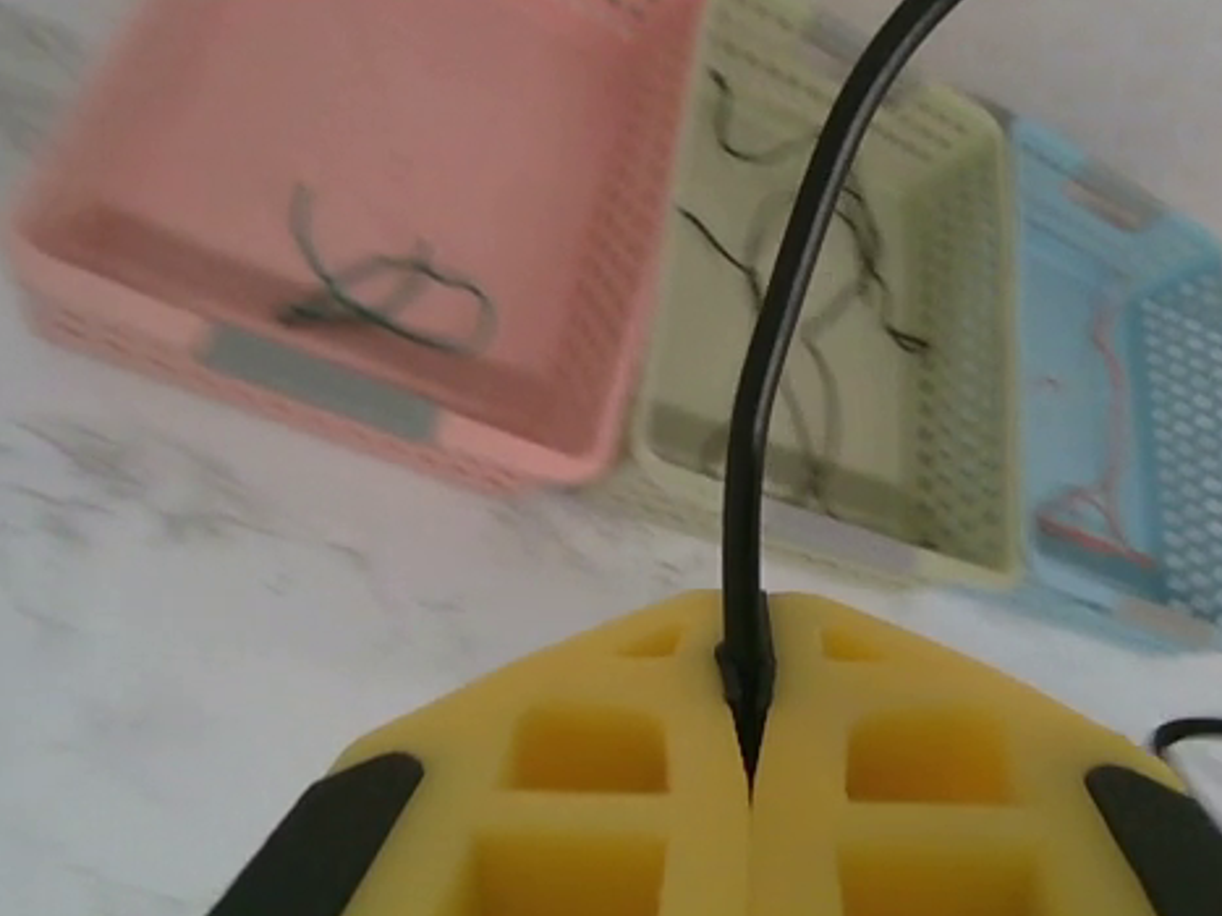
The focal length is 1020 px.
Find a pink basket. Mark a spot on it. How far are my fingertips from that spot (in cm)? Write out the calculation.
Where the fingertips would meet: pixel (755, 655), depth ≈ 9.5 cm
Pink basket: pixel (409, 30), depth ≈ 50.7 cm
Forward = object depth - fingertip depth = 50.7 - 9.5 = 41.2 cm
Right of the fingertips ≈ -16.8 cm
Down from the fingertips ≈ -18.2 cm
Distance = √(forward² + right² + down²) = √(41.2² + (-16.8)² + (-18.2)²) = 48.1 cm
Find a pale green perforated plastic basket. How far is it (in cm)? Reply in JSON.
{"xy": [925, 467], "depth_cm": 56.2}
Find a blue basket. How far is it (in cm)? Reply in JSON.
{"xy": [1147, 519], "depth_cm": 67.4}
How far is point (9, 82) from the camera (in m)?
0.400
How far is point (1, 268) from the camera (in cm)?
37.4
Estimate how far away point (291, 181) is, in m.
0.445
